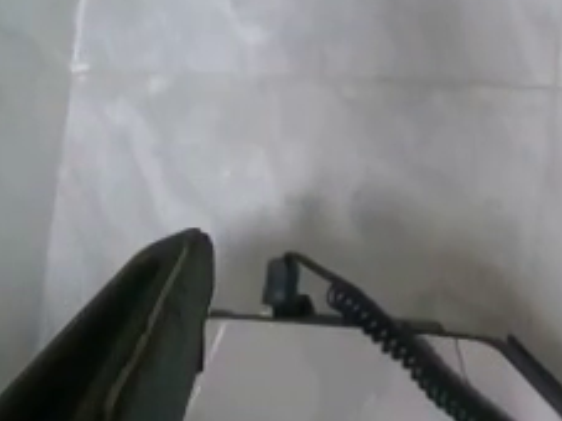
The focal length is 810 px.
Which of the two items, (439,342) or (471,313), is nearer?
(439,342)

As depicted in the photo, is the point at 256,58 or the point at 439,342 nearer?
the point at 439,342

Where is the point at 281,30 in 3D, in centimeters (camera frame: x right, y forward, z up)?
(0.5, 91.0, 19.1)

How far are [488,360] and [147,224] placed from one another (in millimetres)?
529

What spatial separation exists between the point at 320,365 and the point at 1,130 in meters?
0.532

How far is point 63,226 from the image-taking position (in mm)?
1008

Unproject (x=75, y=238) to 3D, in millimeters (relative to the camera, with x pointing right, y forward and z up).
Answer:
(-225, 998, -35)

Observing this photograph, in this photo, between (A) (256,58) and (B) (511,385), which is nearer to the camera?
(B) (511,385)

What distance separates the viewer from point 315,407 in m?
0.551

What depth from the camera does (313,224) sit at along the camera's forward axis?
859 mm

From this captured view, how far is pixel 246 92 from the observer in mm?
919

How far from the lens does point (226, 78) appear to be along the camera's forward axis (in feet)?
3.061

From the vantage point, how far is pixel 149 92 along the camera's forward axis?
97.6cm

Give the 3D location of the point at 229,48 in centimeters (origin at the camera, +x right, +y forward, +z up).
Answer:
(-5.1, 93.6, 17.5)

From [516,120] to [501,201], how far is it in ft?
0.268

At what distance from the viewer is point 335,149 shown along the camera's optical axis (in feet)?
2.823

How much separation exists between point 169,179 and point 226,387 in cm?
40.3

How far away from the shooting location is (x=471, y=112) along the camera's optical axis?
0.798m

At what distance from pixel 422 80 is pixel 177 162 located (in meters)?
0.290

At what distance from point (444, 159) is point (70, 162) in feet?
1.464

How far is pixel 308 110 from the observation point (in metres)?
0.881
